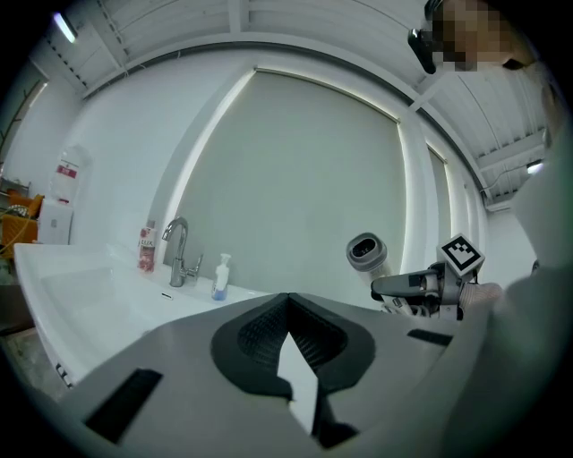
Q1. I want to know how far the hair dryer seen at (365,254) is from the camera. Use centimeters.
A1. approx. 20.5 centimeters

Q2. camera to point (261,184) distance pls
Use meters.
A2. approx. 0.694 meters

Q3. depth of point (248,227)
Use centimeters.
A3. approx. 66.3 centimeters

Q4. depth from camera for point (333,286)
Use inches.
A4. approx. 27.6 inches

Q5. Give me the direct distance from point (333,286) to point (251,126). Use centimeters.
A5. approx. 108.9 centimeters

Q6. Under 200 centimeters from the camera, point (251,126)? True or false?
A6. true

